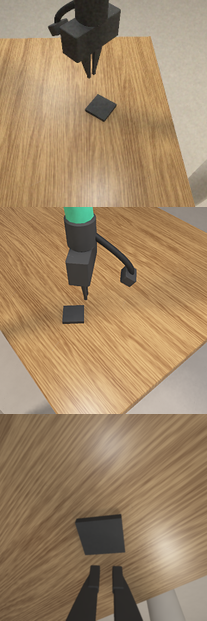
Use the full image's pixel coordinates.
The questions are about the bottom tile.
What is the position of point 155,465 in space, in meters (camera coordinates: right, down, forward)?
(0.052, -0.052, 0.149)

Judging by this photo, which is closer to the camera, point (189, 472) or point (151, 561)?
point (189, 472)

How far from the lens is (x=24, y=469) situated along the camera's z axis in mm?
158

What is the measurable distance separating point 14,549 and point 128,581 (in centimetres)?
19.3

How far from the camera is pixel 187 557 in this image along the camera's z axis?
0.217m

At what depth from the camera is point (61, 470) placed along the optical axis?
0.514 feet

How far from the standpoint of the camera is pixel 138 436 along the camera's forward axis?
13.6 centimetres

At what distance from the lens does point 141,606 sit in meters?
1.562

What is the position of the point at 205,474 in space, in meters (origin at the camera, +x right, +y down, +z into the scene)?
(0.104, -0.044, 0.151)

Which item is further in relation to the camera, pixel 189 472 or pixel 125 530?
pixel 125 530

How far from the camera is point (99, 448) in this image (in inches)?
5.62

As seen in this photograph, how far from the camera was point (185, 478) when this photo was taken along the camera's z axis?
0.154m

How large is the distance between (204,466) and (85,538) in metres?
0.154

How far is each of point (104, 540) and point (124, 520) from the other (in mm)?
37

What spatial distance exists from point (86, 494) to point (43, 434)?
7.1 cm

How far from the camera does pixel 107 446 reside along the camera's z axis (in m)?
0.141

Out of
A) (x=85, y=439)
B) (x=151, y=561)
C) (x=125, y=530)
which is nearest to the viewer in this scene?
(x=85, y=439)
